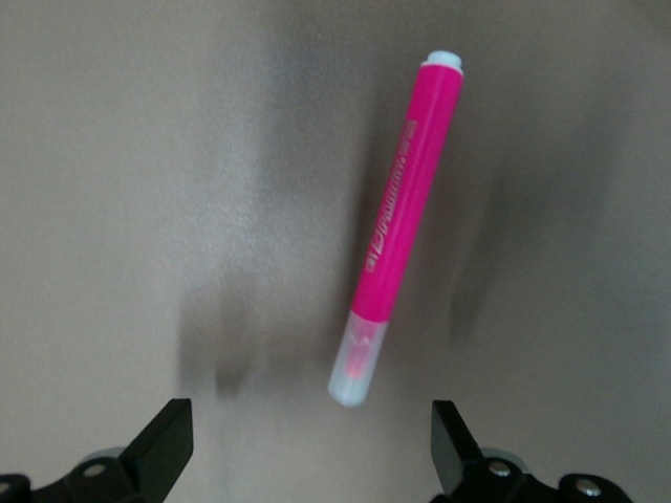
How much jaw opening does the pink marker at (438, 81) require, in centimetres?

about 1.3 cm

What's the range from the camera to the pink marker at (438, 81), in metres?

about 0.124 m

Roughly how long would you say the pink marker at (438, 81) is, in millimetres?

about 125 mm

